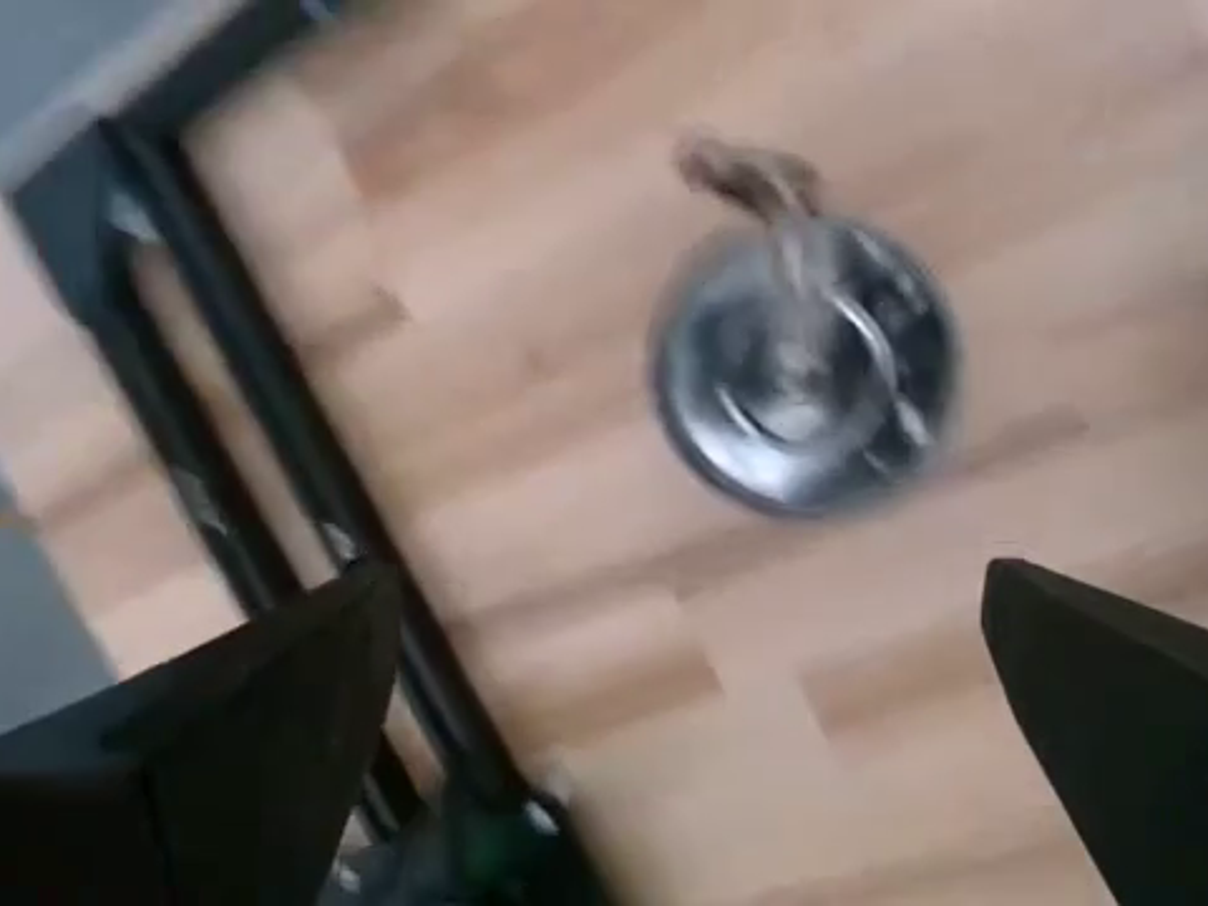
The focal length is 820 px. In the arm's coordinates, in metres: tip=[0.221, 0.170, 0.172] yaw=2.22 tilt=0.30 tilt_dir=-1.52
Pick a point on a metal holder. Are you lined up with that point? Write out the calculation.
Metal holder: at (804, 378)
Where the gripper would land: (768, 464)
Gap right in the picture ≈ 0.008 m
Gap up in the picture ≈ 0.023 m
Picture right, in the arm's axes = (cos(yaw), sin(yaw)) = (cos(2.22), sin(2.22)) = (-0.605, 0.797)
Picture up, in the arm's axes = (-sin(yaw), cos(yaw)) = (-0.797, -0.605)
Move = gap right × picture right + gap up × picture up = 0.008 × (-0.605, 0.797) + 0.023 × (-0.797, -0.605) = (-0.023, -0.008) m
New position = tip + move = (0.221, 0.170) + (-0.023, -0.008) = (0.198, 0.162) m
Length of the move = √((-0.023)² + (-0.008)²) = 0.024 m
Lined up (within 0.02 m)? 0.024 ≥ 0.02, so no
